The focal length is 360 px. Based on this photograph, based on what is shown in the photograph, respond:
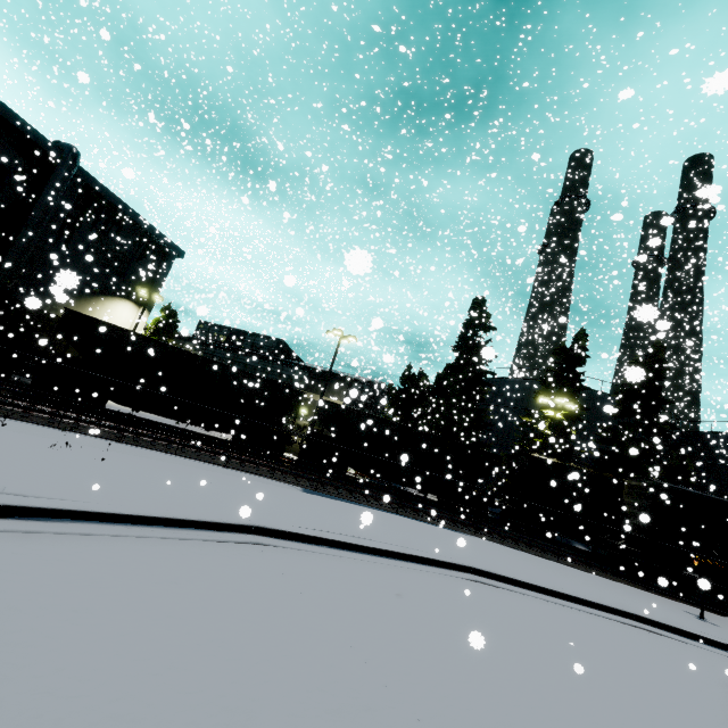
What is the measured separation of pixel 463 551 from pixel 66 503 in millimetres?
11201

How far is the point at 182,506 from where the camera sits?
7754 mm

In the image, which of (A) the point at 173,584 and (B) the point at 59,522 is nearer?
(A) the point at 173,584

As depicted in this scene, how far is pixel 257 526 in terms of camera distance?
318 inches

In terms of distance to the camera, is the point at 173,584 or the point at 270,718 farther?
the point at 173,584

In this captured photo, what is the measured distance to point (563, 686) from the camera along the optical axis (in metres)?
5.70

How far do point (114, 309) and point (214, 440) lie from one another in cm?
2109

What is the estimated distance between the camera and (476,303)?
36.0 metres

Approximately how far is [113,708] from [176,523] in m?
4.40

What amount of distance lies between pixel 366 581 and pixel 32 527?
5.77m

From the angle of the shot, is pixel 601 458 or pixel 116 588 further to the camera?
pixel 601 458

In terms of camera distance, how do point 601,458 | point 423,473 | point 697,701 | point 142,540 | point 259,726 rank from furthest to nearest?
point 601,458, point 423,473, point 697,701, point 142,540, point 259,726

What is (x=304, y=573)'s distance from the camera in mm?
6922

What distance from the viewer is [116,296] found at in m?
32.8

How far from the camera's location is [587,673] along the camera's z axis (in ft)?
21.0

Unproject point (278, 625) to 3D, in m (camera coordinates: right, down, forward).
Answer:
(-1.15, 3.50, 4.89)

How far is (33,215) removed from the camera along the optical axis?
24.4 metres

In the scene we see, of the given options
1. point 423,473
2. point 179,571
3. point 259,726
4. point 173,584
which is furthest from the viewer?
point 423,473

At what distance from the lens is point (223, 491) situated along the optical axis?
1015cm

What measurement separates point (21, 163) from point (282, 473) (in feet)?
91.7

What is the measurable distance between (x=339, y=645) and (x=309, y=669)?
77cm

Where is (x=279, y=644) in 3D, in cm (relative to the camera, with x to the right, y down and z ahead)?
(-104, 345, 448)

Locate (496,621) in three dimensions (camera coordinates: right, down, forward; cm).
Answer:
(274, 534, 754)
